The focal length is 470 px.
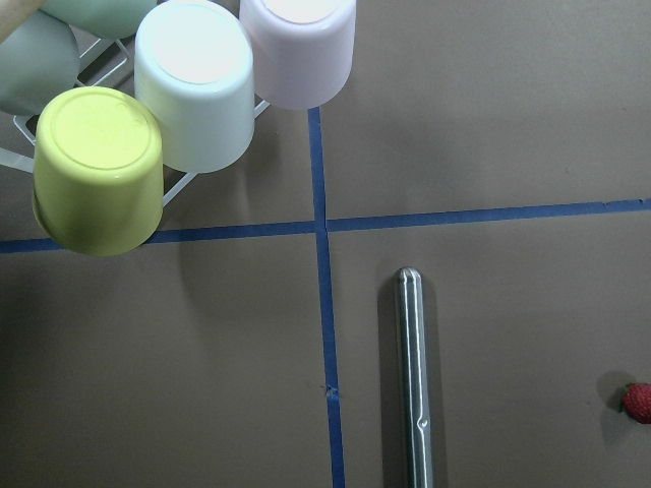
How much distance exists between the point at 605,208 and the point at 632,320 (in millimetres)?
94

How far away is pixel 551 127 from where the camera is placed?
1.281 ft

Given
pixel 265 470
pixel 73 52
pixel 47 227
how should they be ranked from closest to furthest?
pixel 47 227 < pixel 73 52 < pixel 265 470

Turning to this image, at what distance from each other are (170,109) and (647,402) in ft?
1.306

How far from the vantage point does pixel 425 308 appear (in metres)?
0.383

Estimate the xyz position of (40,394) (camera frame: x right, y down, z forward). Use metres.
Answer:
(-0.227, 0.118, 0.375)

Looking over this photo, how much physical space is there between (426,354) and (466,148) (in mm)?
171

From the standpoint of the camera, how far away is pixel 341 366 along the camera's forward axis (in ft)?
1.247

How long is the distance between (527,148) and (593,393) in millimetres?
207

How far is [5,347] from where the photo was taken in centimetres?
37.6

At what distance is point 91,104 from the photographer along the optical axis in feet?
0.776

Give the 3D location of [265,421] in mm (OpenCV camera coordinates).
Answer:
(-48, 139, 378)

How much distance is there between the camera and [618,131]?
1.284 ft

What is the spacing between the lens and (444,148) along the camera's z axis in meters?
0.388

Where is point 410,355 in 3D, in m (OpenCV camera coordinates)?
(0.065, 0.084, 0.367)

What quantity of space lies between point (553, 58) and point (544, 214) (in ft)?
0.428

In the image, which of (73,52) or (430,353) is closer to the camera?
(73,52)

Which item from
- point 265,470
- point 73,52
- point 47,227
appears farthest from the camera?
point 265,470

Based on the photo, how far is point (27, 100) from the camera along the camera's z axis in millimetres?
304

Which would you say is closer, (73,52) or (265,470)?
(73,52)

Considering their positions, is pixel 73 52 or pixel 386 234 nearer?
pixel 73 52

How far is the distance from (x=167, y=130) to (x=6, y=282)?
0.227 meters

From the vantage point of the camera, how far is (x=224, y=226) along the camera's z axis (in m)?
0.383
